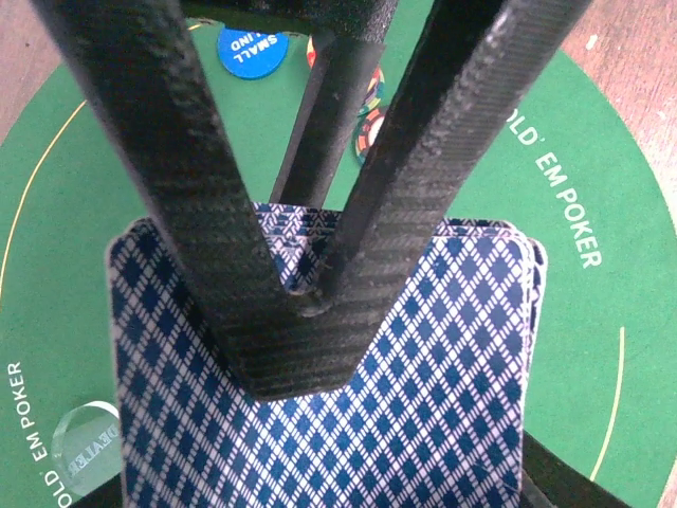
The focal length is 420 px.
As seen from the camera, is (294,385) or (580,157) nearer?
(294,385)

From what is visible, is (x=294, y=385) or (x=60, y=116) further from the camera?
(x=60, y=116)

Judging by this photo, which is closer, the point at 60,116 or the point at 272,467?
the point at 272,467

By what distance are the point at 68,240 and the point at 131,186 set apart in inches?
2.45

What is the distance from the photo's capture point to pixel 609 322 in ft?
0.779

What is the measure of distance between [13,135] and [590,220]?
0.404 metres

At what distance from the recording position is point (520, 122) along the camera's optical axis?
250 millimetres

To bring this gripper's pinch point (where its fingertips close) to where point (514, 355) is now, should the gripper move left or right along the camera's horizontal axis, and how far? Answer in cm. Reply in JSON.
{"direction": "right", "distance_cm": 2.3}

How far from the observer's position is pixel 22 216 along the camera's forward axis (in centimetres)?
30.1

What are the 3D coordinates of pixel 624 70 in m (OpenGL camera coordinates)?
(0.168, 0.112, -0.244)

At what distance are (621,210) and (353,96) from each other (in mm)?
218

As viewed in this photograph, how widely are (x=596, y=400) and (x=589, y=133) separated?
0.156 meters

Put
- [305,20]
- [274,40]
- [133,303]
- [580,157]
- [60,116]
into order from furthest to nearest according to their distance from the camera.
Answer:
[60,116] > [274,40] > [580,157] > [305,20] > [133,303]

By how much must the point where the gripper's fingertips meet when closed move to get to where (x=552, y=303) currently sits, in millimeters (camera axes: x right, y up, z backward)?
(123, 8, -148)

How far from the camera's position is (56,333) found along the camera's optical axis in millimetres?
292

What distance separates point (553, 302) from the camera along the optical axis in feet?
0.796

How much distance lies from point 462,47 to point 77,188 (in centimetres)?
32.5

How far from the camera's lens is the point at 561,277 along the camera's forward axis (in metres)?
0.243

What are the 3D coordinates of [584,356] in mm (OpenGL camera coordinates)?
(140, -57, -239)

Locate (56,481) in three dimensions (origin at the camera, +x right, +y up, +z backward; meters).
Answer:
(-0.200, -0.156, -0.286)

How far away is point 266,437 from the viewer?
5.6 centimetres

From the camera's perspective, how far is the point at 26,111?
0.306m

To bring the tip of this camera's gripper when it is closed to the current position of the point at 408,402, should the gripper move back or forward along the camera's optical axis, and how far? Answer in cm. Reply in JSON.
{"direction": "back", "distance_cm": 3.7}

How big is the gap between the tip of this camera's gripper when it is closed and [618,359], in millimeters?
213

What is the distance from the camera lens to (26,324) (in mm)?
296

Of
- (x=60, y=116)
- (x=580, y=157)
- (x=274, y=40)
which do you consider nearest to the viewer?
(x=580, y=157)

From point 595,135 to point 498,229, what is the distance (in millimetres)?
235
